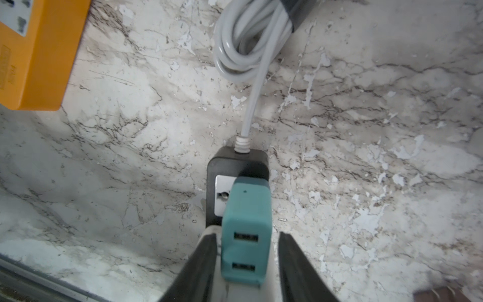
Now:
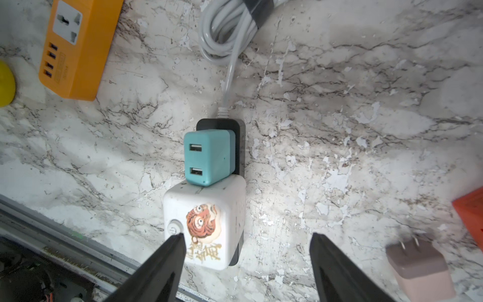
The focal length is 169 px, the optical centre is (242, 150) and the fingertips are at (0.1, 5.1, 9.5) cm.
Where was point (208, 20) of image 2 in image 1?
[230, 23]
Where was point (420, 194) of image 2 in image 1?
[457, 238]
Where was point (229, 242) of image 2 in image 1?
out of view
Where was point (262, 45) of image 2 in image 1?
[288, 56]
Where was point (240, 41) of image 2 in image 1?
[271, 53]
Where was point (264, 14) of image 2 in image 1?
[300, 18]
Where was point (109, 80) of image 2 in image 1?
[79, 85]
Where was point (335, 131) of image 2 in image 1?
[369, 166]
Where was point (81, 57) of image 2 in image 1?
[34, 54]
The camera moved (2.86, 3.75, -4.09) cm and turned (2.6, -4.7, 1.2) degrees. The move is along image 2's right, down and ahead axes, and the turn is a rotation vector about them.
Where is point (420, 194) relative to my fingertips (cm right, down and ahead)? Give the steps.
Match in image 1: (457, 238)
Lens distortion: small
With the camera's turn undone = (457, 238) rotated by (-2.6, 4.7, -1.2) degrees = (507, 254)
Parallax in x = 507 − 420 = 87 px
Pixels from centre = 507 − 242 = 265 px
Depth = (focal length × move right − pixels from centre × move ahead) / parallax = (169 × 2.86 − 265 × (-4.09)) / 87 = (483.34 − (-1083.85)) / 87 = 1567.19 / 87 = 18.0 cm
Right of the camera ≈ 19.0 cm
Down from the camera ≈ 4.4 cm
Offset = (right, down, depth) − fingertips = (19.0, 4.4, 18.0) − (0.1, 5.1, 9.5) = (18.9, -0.7, 8.5) cm
Between the fingers? no
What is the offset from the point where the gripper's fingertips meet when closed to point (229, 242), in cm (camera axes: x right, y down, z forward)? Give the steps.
Match in image 1: out of view, so can't triangulate
Estimated depth ≈ 12.7 cm
Right of the camera ≈ -1.0 cm
Down from the camera ≈ 6.5 cm
Offset = (right, down, depth) − fingertips = (-1.0, 6.5, 12.7) − (0.1, 5.1, 9.5) = (-1.1, 1.4, 3.2) cm
Between the fingers? no
